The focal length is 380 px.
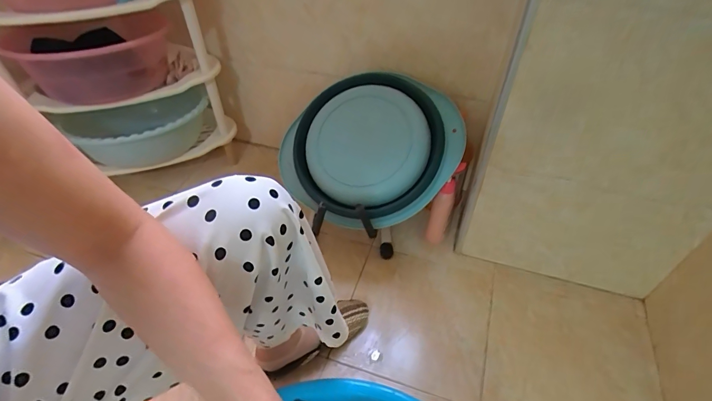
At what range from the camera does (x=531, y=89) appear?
0.609 meters

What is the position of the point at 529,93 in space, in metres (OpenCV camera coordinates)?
(0.285, -0.175, 0.616)

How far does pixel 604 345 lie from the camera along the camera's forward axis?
76.8cm

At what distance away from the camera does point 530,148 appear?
664mm

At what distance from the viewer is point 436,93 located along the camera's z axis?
842mm

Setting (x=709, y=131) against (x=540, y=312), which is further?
(x=540, y=312)

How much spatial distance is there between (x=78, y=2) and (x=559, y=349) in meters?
1.193

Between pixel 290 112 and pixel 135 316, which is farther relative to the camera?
pixel 290 112

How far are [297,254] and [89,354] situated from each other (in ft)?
0.719

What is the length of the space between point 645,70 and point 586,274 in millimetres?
461

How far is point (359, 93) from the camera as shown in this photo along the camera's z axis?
864 mm

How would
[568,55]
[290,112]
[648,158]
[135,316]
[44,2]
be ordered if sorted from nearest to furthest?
[135,316] < [568,55] < [648,158] < [44,2] < [290,112]

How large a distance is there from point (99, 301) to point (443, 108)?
2.321 ft

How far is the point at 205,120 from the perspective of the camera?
113.4 cm

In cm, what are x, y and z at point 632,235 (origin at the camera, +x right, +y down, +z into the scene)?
(54.3, 6.8, 73.9)

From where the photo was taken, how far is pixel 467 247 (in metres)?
0.934

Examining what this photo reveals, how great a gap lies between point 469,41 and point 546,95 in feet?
1.285

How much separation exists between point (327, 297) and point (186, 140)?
0.839 metres

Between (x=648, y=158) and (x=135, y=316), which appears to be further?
(x=648, y=158)

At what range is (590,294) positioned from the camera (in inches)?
33.44

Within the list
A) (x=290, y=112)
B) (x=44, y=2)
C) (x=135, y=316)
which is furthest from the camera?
(x=290, y=112)

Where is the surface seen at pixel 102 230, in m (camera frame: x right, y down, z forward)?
(-0.191, 0.022, 0.282)

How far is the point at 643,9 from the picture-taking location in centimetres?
53.4
